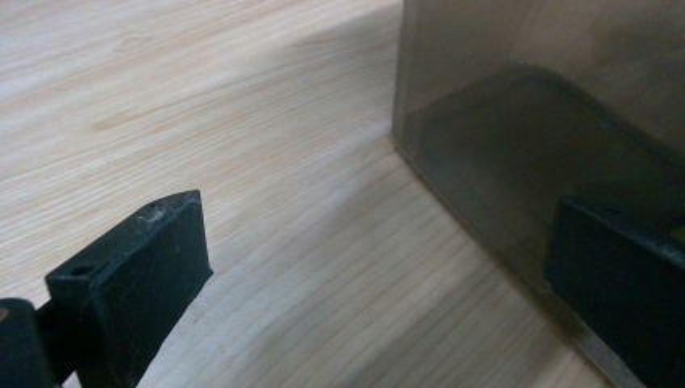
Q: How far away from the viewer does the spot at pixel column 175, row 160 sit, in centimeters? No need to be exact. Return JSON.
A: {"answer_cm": 16}
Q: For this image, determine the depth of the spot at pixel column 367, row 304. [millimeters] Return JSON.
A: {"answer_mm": 132}
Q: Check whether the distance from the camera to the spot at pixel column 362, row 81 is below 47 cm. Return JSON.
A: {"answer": true}
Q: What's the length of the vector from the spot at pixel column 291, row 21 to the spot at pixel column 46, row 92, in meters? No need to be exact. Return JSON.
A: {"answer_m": 0.14}
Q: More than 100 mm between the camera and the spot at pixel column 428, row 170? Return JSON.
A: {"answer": true}
